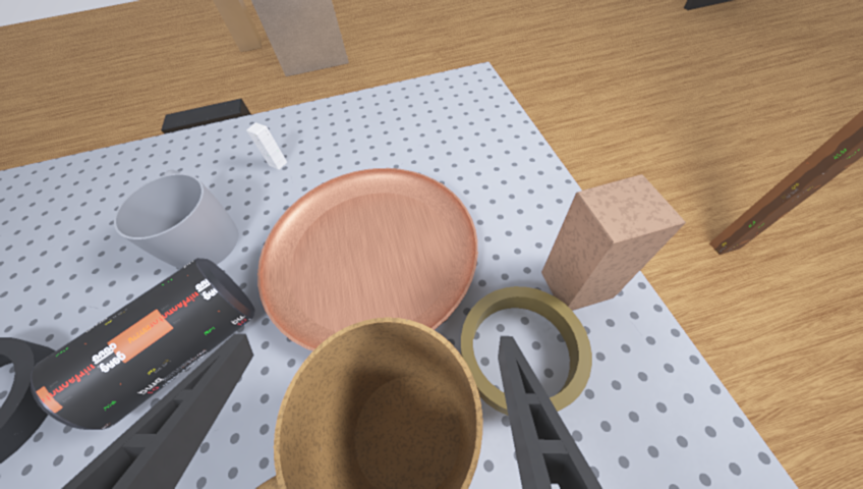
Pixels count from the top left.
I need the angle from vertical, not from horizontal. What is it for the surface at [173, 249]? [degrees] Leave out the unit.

1

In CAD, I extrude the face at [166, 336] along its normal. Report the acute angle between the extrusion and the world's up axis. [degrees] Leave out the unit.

48

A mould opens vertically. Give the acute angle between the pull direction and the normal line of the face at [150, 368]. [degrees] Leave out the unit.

68

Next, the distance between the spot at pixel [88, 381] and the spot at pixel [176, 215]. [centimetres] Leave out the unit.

17.8

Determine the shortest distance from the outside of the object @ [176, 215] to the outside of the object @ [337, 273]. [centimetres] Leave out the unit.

4.2

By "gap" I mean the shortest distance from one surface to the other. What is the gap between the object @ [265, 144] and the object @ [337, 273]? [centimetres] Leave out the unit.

7.8

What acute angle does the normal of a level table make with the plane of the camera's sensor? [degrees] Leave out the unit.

57

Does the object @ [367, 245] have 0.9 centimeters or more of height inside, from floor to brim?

yes

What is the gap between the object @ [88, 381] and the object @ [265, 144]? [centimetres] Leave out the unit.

15.1

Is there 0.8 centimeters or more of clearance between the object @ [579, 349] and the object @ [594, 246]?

no

